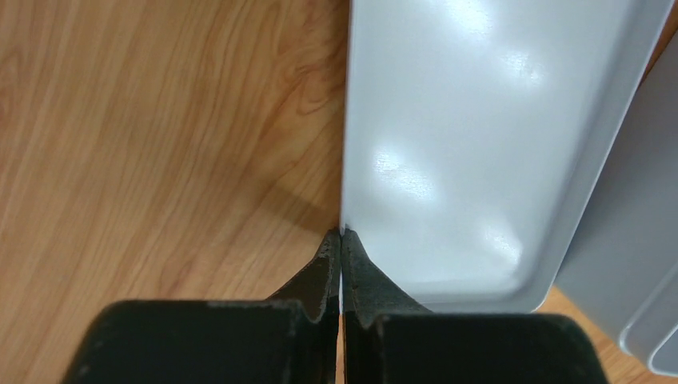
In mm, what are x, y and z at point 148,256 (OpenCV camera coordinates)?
(-82, 25, 143)

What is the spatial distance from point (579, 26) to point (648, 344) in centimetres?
12.2

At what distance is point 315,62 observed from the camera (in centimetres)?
12.1

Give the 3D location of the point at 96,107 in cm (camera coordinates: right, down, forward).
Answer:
(-8.4, -3.0, 11.6)

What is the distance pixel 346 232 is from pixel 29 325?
0.476ft

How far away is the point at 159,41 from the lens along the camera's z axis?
110mm

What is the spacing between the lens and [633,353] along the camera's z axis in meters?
0.133

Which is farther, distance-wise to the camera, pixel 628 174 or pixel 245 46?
pixel 628 174

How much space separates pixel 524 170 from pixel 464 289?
0.066 metres

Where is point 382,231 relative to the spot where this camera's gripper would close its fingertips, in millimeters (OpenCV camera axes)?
(18, -1, 4)

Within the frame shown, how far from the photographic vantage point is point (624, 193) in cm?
14.5

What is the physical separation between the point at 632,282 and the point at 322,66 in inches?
5.81

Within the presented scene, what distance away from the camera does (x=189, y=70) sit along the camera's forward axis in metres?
0.116

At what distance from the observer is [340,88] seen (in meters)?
0.126

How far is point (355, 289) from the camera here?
0.083m

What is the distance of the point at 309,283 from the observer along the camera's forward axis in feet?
0.285

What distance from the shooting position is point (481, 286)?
0.573 ft

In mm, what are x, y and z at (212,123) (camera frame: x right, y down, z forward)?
(-48, -26, 124)

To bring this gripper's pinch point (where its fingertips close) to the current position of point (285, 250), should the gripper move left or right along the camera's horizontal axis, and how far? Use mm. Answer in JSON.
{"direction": "left", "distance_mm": 25}

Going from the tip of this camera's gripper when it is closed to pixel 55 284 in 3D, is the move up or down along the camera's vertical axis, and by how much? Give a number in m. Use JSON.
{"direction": "down", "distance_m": 0.020}

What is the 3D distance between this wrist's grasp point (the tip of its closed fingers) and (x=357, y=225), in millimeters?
8

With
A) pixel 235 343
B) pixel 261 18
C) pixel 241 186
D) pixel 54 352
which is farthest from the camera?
pixel 54 352

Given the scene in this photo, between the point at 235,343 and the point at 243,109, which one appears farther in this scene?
the point at 243,109

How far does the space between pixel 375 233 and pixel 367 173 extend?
0.029m

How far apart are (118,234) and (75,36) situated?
0.072 metres

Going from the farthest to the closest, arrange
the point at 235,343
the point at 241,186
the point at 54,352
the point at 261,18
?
1. the point at 54,352
2. the point at 241,186
3. the point at 261,18
4. the point at 235,343

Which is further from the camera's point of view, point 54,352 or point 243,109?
point 54,352
